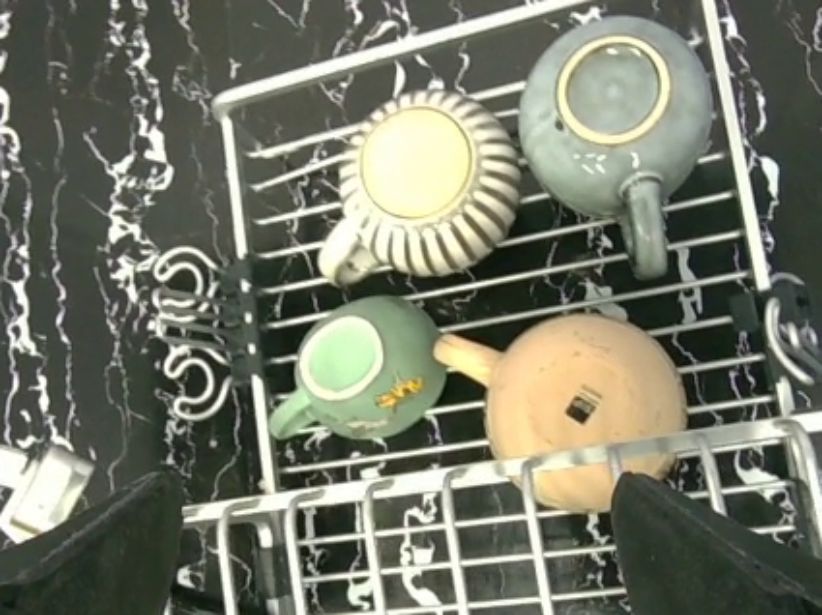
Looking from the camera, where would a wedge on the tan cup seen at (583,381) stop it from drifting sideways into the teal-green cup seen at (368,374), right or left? left
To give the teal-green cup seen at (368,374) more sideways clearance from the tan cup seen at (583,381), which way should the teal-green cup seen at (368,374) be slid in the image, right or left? left
